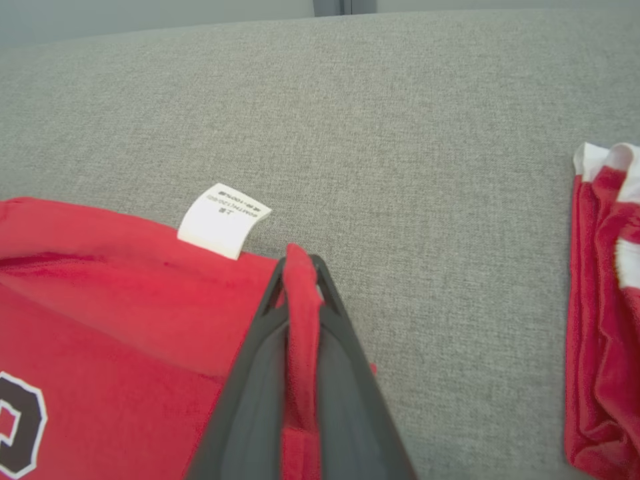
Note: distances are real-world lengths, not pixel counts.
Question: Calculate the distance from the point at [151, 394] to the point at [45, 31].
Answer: roughly 99.2 cm

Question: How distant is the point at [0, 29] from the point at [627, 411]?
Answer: roughly 122.9 cm

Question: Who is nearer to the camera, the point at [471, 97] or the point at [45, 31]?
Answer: the point at [471, 97]

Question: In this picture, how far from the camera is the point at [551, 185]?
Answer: roughly 17.6 cm

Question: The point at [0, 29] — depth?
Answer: roughly 70.7 cm

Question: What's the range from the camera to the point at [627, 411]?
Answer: roughly 12.0 cm

